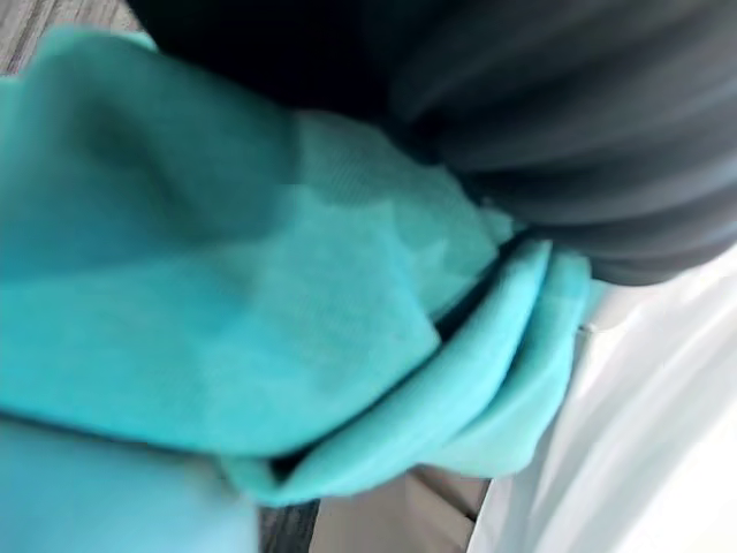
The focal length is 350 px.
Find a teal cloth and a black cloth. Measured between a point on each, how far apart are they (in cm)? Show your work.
Teal cloth: pixel (234, 270), depth ≈ 6.2 cm
Black cloth: pixel (584, 114), depth ≈ 5.4 cm
Difference across the image ≈ 6.2 cm
Depth difference = 6.2 - 5.4 = 0.8 cm
Distance = √(difference across the image² + depth difference²) = √(6.2² + 0.8²) = 6.3 cm
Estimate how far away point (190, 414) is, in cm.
6.5
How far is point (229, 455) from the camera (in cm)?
7.3
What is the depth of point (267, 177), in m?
0.061
